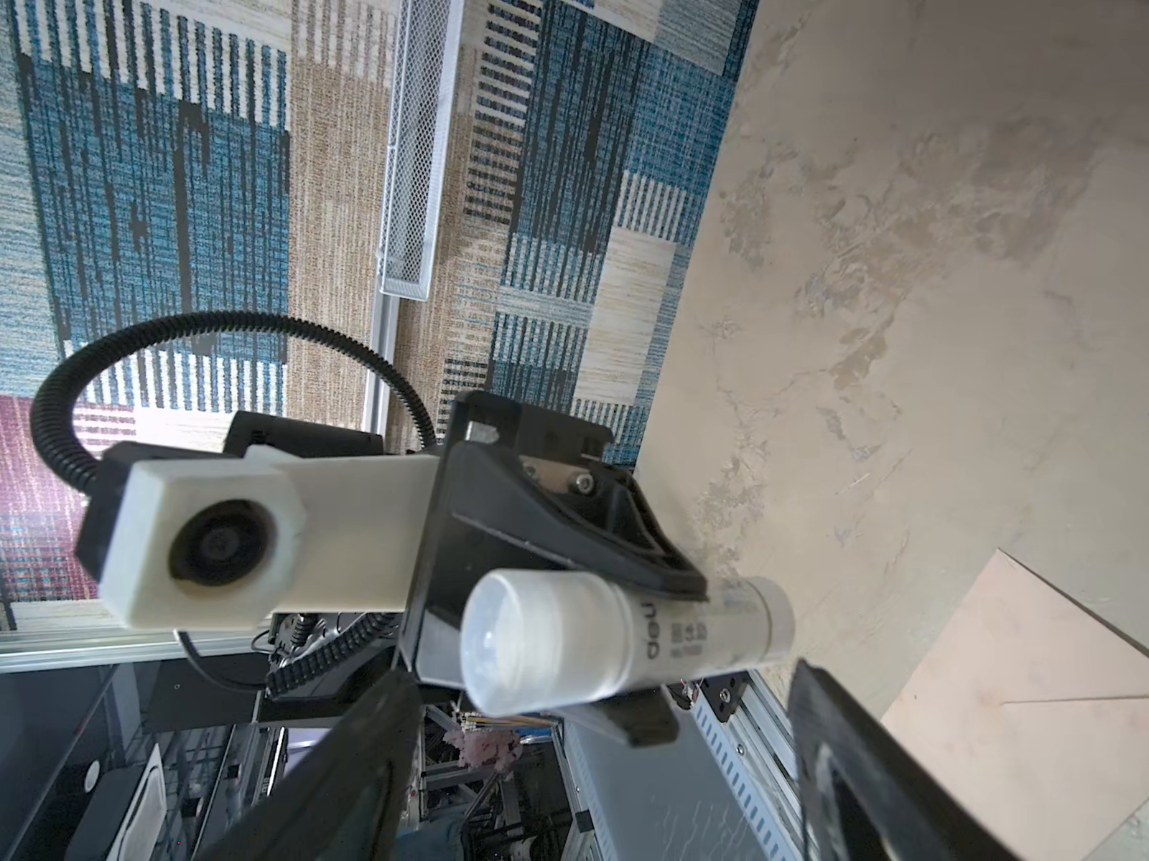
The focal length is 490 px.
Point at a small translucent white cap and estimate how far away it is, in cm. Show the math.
Location: (543, 629)
Edge pixels: (460, 642), (628, 642)
Size in pixels = 628 - 460 = 168 px
True size ≈ 3.5 cm
Depth = focal length × true size / size in pixels = 490 × 3.5 / 168 = 10.2 cm
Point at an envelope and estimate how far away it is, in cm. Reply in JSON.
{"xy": [1037, 712], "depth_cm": 29.1}
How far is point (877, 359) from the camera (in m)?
0.407
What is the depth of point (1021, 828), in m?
0.295
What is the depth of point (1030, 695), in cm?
29.4
